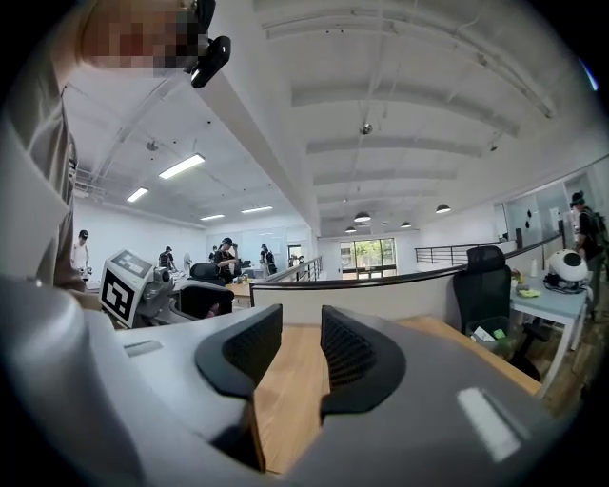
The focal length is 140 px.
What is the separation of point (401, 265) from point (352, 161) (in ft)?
18.170

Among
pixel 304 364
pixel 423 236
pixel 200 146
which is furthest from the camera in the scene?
pixel 423 236

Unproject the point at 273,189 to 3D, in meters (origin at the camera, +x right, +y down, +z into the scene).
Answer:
(-1.147, -1.914, 5.413)

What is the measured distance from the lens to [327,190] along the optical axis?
17.668 feet

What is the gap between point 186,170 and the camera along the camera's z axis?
11.045 ft

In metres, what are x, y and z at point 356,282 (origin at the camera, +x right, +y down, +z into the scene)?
(0.361, 0.294, 0.912)

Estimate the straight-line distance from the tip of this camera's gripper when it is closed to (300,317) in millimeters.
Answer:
929

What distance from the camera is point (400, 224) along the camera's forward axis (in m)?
6.521

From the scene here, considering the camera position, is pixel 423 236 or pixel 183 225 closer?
pixel 183 225

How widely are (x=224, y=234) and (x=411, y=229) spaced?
923.1 cm

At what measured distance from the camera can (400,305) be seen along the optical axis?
784mm

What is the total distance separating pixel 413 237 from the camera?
6336mm

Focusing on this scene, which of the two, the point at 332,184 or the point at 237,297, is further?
the point at 332,184

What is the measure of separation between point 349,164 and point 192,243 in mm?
7288

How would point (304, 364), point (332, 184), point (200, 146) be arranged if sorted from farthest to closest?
point (332, 184) > point (200, 146) > point (304, 364)

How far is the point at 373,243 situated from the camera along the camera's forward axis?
6.479 m

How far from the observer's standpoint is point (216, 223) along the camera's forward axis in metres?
6.157

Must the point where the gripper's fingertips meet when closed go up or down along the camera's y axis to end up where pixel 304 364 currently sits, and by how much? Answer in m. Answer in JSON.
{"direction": "down", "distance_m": 0.495}

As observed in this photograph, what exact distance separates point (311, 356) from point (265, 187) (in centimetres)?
549.7

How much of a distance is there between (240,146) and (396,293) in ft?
12.841

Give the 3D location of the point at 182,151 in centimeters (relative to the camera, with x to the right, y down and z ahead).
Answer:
(-295.7, -213.2, 257.5)

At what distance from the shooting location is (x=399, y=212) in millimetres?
6561

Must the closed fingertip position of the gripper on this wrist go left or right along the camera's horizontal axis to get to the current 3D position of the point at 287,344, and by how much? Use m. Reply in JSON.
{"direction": "left", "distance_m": 0.073}

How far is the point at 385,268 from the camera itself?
6.301m

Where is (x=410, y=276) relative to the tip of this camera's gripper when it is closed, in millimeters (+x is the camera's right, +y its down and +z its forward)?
(760, 212, 742)

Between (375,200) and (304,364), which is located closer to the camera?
(304,364)

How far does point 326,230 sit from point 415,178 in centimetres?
429.6
